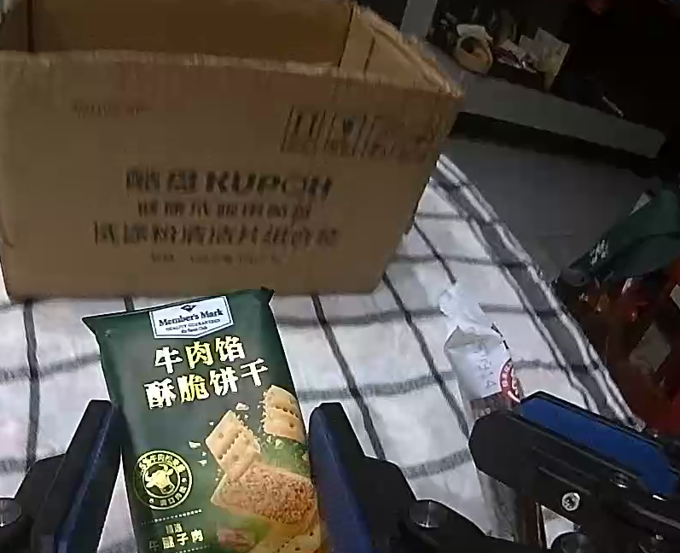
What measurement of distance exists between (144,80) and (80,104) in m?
0.029

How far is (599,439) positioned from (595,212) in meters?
2.646

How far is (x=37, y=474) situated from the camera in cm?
8.0

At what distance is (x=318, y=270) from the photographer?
31.7cm

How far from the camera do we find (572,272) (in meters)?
0.585

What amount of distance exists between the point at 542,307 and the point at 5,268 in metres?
0.384

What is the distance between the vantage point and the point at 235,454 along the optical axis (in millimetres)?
114

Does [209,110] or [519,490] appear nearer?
[519,490]

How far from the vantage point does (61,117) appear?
18.9cm

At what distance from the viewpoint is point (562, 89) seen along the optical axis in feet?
8.277

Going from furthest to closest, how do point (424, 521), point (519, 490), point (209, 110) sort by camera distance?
1. point (209, 110)
2. point (519, 490)
3. point (424, 521)

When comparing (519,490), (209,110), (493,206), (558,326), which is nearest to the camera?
(519,490)

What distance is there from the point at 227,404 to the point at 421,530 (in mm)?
59

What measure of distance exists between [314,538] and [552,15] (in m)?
2.924

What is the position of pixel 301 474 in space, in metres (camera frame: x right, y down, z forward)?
(-0.007, 0.046, 0.115)

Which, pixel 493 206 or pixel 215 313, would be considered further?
pixel 493 206

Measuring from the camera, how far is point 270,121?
22.8 cm

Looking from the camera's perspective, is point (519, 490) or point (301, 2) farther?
point (301, 2)

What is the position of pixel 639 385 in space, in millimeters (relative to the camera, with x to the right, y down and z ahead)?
(373, 125, 557)

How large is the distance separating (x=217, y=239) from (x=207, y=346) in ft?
0.502

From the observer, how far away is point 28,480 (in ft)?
0.257

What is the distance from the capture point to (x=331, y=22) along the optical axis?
1.137 feet

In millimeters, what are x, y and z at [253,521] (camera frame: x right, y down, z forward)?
(-17, 55, 108)
